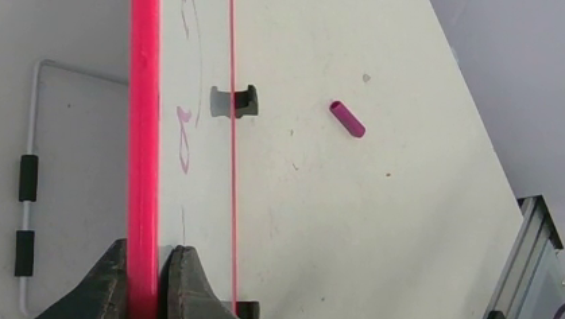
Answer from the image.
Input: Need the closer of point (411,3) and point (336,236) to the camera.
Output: point (336,236)
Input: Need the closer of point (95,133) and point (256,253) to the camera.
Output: point (95,133)
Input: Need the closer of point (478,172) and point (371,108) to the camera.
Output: point (371,108)
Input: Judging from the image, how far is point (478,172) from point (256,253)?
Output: 15.5 inches
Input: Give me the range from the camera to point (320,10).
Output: 21.7 inches
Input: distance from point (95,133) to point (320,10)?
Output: 10.8 inches
